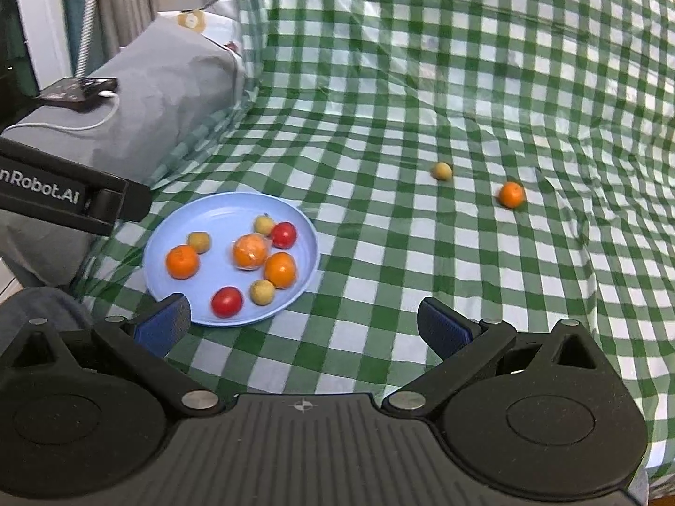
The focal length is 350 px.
If the image were rotated by 180 degrees, would the tomato at (227, 300) lie to the right or left of the black phone at (73, 92)?
Answer: left
Which is nearer the right edge of the frame, the black phone at (73, 92) or the tomato at (227, 300)?
Answer: the tomato
